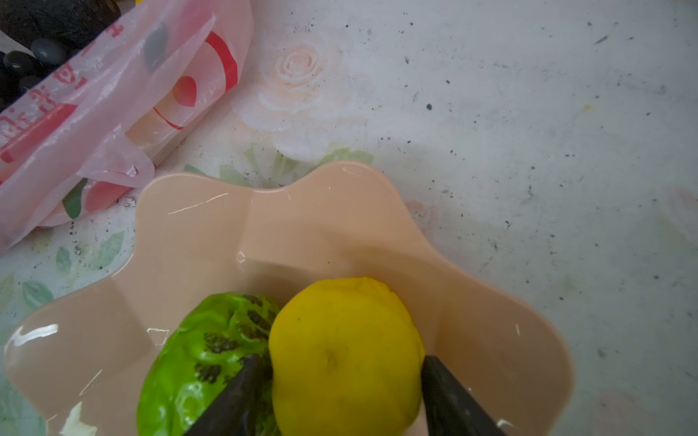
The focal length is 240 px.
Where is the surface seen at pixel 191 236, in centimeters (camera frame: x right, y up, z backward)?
(-8.1, -0.3, -13.2)

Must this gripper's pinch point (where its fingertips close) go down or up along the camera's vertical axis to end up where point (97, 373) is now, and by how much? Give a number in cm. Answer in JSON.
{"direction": "down", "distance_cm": 2.1}

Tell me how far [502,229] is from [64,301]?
0.817 ft

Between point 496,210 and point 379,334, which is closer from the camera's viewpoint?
point 379,334

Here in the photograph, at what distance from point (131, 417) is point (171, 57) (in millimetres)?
193

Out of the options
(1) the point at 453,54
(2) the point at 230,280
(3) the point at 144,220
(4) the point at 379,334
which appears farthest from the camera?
(1) the point at 453,54

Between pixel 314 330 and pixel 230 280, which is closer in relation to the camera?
pixel 314 330

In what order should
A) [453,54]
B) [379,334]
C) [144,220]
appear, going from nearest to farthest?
[379,334], [144,220], [453,54]

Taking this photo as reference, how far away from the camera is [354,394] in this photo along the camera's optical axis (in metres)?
0.078

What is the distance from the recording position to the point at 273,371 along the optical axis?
86mm

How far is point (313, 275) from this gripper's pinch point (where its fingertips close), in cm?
6.2

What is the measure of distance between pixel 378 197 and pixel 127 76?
154mm

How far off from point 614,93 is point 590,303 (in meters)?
0.134

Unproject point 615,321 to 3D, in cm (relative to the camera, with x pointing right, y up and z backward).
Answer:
(16.3, -5.0, -14.5)

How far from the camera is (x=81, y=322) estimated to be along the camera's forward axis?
12.5cm

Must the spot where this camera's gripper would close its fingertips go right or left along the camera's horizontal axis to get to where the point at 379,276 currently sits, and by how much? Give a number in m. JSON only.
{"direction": "right", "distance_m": 0.021}

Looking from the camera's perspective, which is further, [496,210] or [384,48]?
[384,48]

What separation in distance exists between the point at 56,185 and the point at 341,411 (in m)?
0.210

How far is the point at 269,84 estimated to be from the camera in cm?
20.1

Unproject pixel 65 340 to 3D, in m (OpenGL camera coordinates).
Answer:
(-0.139, -0.051, -0.122)

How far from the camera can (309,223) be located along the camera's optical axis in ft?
0.433

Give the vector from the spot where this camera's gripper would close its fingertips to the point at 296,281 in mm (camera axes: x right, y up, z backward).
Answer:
(-27, 21, -56)

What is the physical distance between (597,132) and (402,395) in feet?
0.677

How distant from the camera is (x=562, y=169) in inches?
6.39

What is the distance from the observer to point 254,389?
0.081 m

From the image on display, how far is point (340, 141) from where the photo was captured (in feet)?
0.607

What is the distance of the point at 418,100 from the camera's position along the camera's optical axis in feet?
0.599
